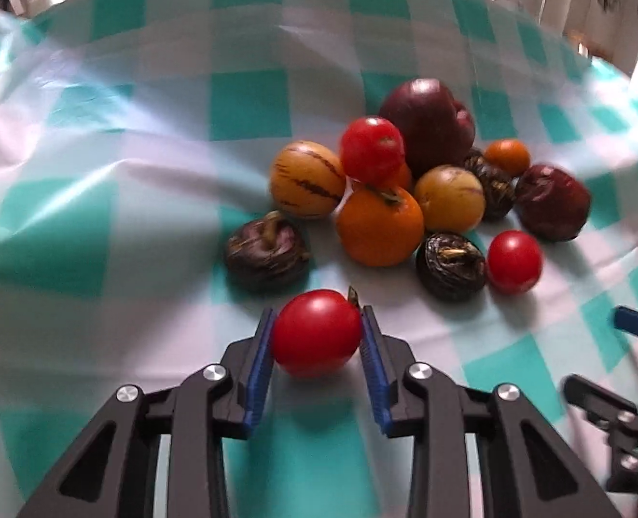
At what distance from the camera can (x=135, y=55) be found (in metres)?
0.150

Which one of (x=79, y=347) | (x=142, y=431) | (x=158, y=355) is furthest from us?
(x=158, y=355)

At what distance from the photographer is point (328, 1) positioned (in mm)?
170

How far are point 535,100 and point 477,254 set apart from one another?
0.837 feet

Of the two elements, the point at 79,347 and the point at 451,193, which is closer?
the point at 79,347

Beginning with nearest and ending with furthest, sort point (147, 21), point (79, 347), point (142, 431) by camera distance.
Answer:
1. point (142, 431)
2. point (79, 347)
3. point (147, 21)

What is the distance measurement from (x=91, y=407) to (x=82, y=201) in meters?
0.091

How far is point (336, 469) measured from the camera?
0.099 meters

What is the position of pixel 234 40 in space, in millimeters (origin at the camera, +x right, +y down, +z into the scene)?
(-61, -155, 165)

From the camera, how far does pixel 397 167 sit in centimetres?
13.7

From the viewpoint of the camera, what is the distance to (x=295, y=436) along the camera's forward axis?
0.107m

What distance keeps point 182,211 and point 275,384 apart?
91mm

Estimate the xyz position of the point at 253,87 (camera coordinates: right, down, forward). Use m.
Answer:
(-0.045, -0.118, 0.177)

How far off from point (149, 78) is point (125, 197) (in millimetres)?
119

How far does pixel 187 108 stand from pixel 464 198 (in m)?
0.184

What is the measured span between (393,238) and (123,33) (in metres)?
0.250

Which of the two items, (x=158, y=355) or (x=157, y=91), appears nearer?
(x=158, y=355)

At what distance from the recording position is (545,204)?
162 millimetres

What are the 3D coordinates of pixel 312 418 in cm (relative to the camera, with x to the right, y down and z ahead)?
(-0.3, 6.7, 11.2)

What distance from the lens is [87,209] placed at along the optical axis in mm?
93

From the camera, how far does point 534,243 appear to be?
139mm

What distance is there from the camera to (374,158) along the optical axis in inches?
5.16

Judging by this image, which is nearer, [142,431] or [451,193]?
[142,431]
